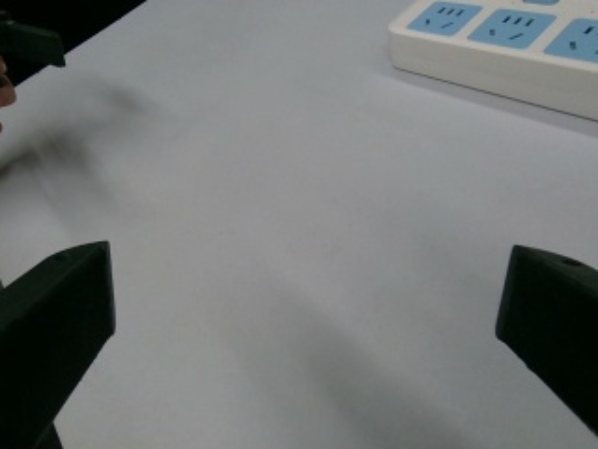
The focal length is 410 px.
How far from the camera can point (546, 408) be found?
0.503ft

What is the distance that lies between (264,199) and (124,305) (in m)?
0.105

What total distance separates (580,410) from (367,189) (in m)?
0.167

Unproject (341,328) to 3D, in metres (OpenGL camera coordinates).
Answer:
(0.019, -0.048, -0.191)

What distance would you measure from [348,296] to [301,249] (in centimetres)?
3.9

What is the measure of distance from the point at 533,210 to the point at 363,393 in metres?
0.117

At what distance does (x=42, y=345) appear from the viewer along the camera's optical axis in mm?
64

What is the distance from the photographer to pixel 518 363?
0.164 m

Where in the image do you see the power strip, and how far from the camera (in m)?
[535,51], 0.224 m

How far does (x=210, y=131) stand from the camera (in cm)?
30.9

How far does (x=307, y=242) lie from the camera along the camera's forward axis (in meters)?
0.224

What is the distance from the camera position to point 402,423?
0.529ft

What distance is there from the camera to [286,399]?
17.7 cm

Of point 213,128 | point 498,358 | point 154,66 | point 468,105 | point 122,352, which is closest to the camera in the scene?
point 498,358

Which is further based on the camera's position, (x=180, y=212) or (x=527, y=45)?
(x=180, y=212)

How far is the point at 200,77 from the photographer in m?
0.364

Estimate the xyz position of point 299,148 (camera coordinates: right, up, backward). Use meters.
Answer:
(0.000, 0.050, -0.270)

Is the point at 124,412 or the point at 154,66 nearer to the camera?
the point at 124,412
